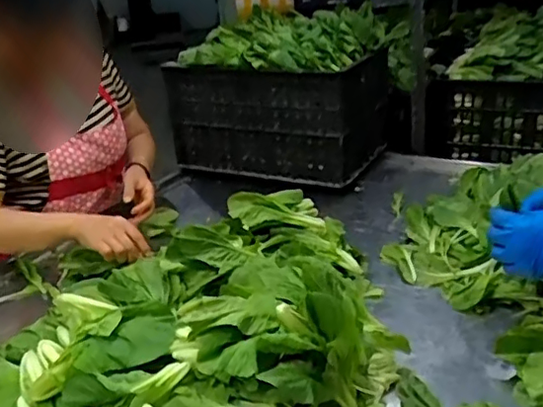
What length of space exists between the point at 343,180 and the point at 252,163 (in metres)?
0.23

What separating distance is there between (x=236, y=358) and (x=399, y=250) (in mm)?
506

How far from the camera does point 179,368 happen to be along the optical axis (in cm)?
62.0

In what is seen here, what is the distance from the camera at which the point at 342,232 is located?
913 mm

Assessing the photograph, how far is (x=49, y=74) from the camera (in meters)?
1.24

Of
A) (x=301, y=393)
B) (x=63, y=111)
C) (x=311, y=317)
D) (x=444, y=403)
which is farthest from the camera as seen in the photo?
(x=63, y=111)

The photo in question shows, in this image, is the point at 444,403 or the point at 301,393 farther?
the point at 444,403

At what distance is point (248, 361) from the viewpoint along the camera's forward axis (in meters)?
0.55

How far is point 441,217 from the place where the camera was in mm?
1010

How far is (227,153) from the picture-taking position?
136.1 centimetres

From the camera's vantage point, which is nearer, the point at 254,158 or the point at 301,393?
the point at 301,393

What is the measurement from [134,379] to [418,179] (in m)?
0.87

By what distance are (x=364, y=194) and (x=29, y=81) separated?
2.570 ft

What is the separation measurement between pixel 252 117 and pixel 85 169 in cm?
37.7

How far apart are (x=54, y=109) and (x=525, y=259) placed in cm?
102.1

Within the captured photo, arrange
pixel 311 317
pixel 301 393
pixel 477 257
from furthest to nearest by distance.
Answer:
pixel 477 257, pixel 311 317, pixel 301 393

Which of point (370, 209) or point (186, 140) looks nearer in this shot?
point (370, 209)

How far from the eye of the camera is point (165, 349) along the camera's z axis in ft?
2.17

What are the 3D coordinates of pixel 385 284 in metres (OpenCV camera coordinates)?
(0.184, 0.131, 0.921)

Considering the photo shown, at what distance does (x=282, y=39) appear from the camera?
1.19 m

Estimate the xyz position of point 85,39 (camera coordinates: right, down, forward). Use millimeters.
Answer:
(-384, -339, 1181)

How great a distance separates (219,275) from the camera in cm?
77.6

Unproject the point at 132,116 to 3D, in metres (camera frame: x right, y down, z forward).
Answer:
(-0.306, -0.193, 1.262)
